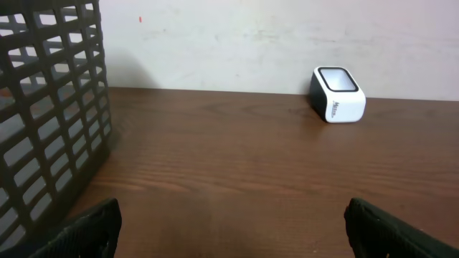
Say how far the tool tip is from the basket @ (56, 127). around 0.220 m
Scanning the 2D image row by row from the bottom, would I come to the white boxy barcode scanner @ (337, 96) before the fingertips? no
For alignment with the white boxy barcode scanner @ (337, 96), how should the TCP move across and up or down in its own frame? right by 0.210 m / down by 0.071 m
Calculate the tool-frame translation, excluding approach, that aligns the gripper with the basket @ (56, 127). left by 0.172 m / down by 0.027 m
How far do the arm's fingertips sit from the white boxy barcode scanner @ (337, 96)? around 0.432 m
